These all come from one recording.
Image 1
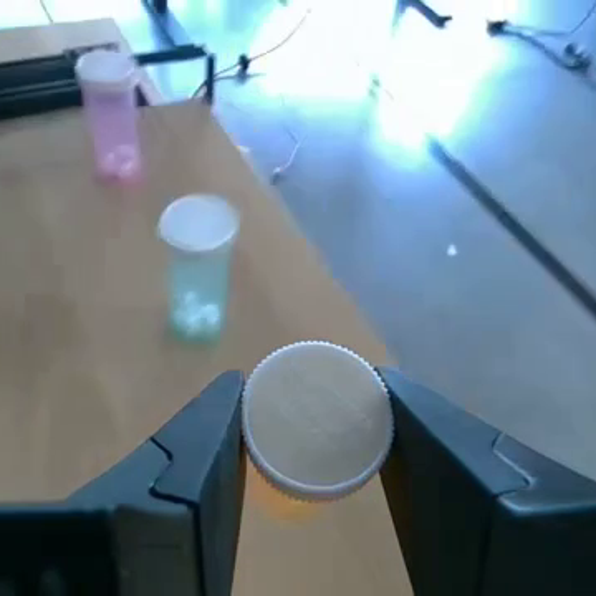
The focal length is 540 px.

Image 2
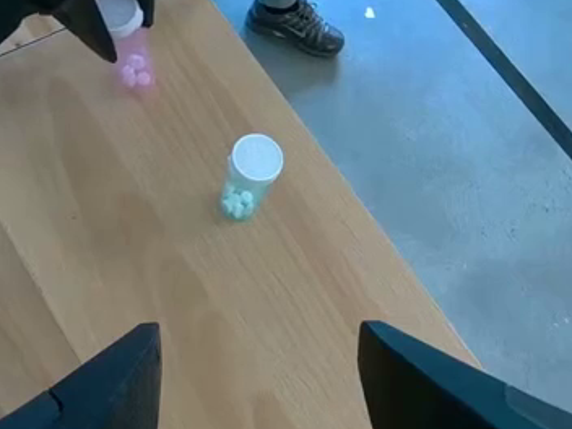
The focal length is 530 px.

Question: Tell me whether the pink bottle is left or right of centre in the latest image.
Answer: left

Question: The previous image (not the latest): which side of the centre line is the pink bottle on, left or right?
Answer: left

